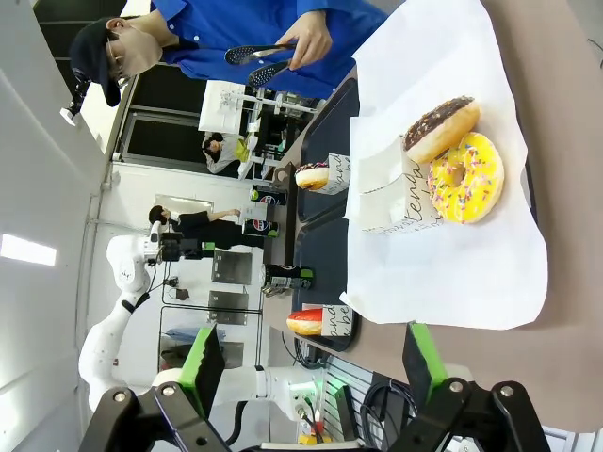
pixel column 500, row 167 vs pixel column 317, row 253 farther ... pixel column 317, row 253
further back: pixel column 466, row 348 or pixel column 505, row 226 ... pixel column 466, row 348
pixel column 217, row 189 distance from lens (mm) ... 3444
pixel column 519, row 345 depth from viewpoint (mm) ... 248
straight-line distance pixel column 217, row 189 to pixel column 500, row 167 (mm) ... 3369
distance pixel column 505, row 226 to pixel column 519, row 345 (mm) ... 106
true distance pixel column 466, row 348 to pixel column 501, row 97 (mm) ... 248
